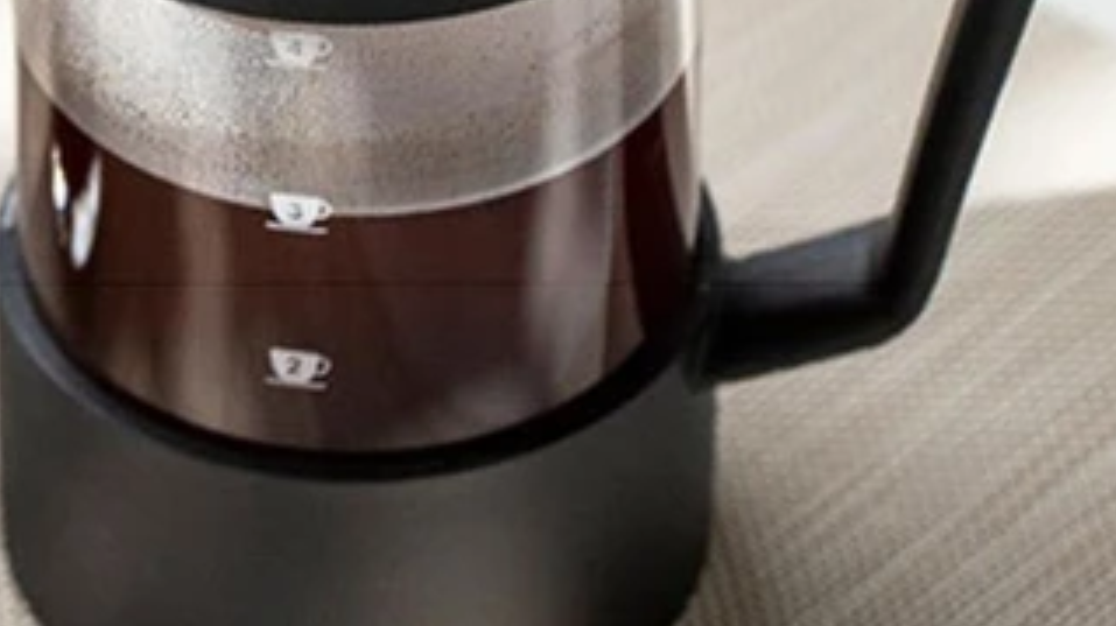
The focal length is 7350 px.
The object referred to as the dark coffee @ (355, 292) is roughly 90mm long.
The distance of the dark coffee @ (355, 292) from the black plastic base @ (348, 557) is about 48mm.
